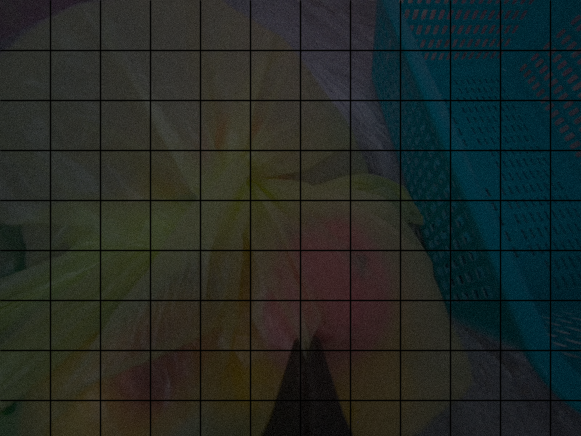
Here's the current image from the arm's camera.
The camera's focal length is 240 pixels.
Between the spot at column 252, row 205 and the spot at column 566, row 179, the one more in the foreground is the spot at column 252, row 205.
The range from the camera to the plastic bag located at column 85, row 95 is 10.5 cm.
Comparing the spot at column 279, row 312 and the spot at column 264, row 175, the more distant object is the spot at column 264, row 175.
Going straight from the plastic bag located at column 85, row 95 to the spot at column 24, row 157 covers 3.2 cm.
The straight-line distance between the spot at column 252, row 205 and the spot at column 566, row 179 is 35.4 cm.
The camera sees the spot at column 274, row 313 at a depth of 9.6 cm.
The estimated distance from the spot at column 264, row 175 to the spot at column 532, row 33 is 39.6 cm.
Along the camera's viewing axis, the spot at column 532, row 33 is 27.6 cm out.
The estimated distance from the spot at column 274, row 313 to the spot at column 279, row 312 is 0.2 cm.
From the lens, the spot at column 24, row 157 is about 10.3 cm away.
